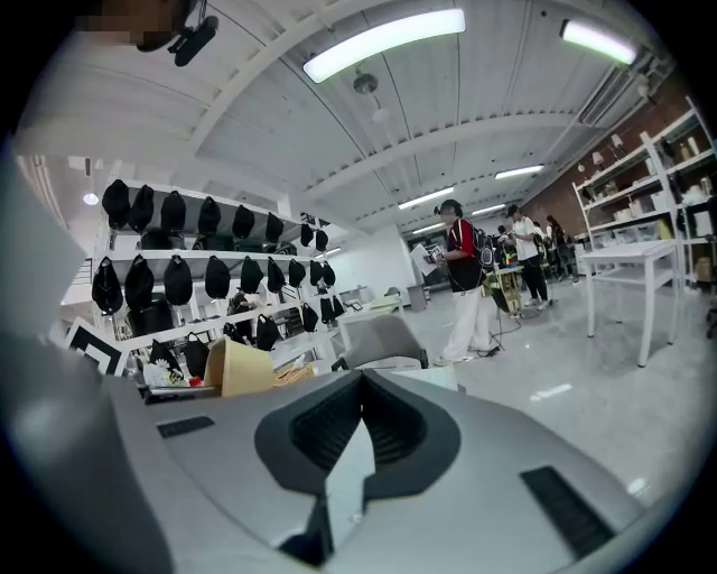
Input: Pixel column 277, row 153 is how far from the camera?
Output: 64.7 inches
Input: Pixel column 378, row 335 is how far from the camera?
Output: 40.9 inches
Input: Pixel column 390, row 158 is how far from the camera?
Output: 81.8 inches
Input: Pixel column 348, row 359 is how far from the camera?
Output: 37.9 inches
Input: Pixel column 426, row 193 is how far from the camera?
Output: 142.5 inches
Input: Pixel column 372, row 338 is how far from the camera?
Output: 41.0 inches
